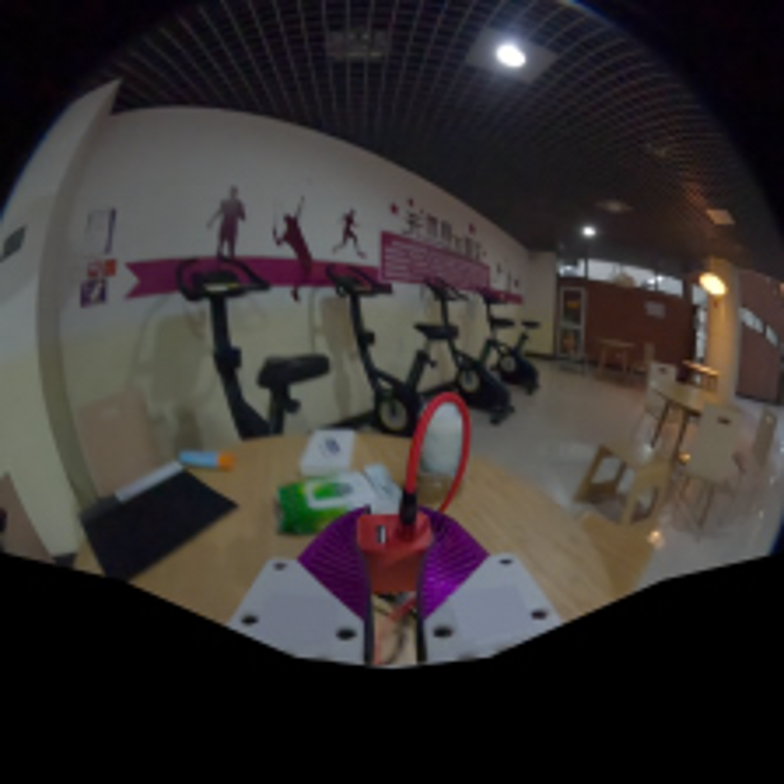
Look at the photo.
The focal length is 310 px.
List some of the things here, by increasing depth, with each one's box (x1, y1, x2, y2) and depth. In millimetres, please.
wooden table: [74, 434, 648, 623]; 321 mm
green wet wipes pack: [276, 472, 374, 536]; 448 mm
white cup: [420, 402, 462, 476]; 537 mm
black exercise bike: [175, 259, 329, 441]; 1362 mm
black exercise bike: [326, 266, 458, 438]; 2120 mm
black exercise bike: [427, 276, 514, 424]; 3316 mm
black exercise bike: [476, 290, 539, 396]; 4275 mm

